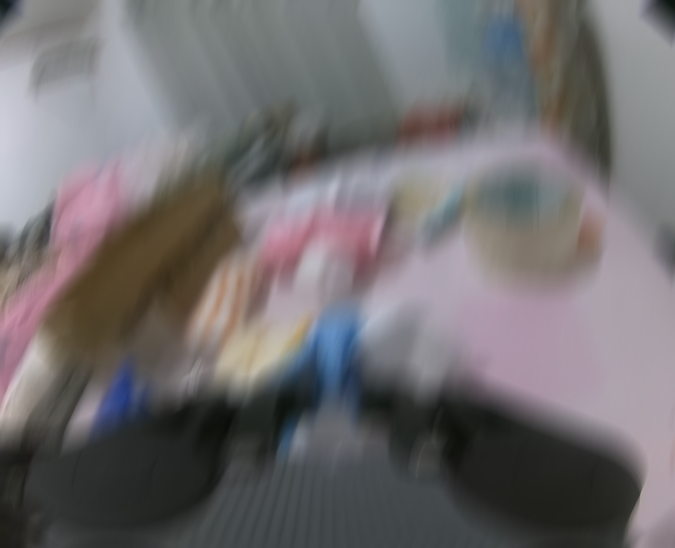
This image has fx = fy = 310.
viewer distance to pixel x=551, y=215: 0.175 m
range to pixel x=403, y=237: 0.304 m
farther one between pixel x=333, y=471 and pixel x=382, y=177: Pixel x=382, y=177
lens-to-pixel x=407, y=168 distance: 0.430 m
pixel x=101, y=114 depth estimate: 2.068 m
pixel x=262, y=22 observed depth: 2.003 m
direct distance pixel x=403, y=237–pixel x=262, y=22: 2.968 m
